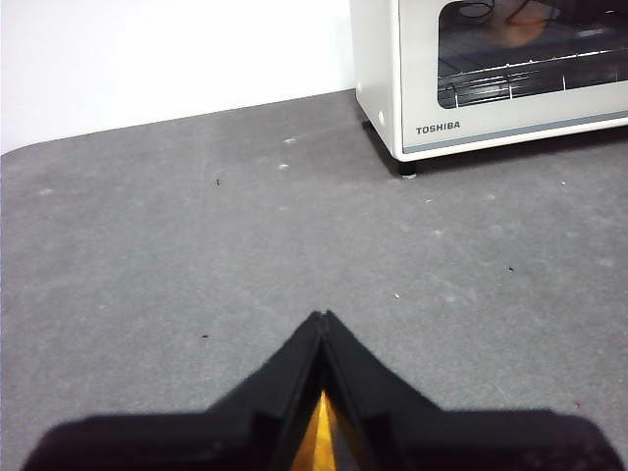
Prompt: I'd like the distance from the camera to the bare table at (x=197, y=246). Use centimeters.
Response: 39.4 centimeters

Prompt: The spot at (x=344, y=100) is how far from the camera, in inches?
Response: 27.2 inches

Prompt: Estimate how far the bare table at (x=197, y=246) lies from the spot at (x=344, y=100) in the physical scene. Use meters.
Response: 0.397 meters

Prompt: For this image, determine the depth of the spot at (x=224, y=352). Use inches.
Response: 11.2 inches

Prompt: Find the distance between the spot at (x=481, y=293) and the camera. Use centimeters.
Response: 29.8 centimeters

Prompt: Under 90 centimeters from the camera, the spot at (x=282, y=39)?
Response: yes

